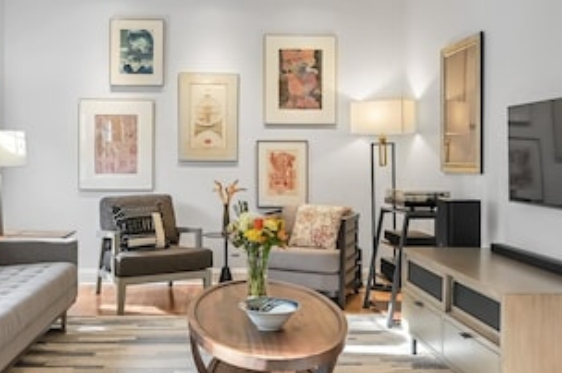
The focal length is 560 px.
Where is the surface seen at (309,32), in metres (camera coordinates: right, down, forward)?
(0.27, -1.51, 5.38)

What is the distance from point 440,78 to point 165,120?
250 centimetres

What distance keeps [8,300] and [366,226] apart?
11.6 feet

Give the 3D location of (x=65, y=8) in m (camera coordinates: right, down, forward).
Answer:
(-2.05, -1.70, 5.08)

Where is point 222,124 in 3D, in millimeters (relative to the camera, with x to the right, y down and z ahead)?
(-570, -602, 5292)

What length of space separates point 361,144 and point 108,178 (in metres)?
2.46

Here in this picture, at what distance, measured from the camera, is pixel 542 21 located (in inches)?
126

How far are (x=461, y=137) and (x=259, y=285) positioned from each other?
2202mm

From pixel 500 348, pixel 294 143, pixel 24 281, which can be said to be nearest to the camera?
pixel 500 348

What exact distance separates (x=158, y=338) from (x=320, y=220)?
5.63 feet

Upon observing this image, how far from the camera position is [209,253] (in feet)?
14.7

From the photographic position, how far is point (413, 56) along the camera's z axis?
5303 millimetres

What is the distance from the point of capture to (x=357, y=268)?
16.6ft

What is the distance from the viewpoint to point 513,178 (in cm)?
341

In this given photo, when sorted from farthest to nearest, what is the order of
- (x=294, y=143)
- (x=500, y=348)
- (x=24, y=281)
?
(x=294, y=143)
(x=24, y=281)
(x=500, y=348)

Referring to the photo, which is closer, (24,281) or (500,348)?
(500,348)

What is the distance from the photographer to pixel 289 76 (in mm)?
5354

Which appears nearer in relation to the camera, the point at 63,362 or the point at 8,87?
the point at 63,362

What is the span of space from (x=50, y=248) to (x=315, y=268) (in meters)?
1.99

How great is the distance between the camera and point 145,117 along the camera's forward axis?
5187mm

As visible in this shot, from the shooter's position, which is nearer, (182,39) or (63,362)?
(63,362)

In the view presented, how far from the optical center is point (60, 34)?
16.7 ft

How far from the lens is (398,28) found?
549 centimetres
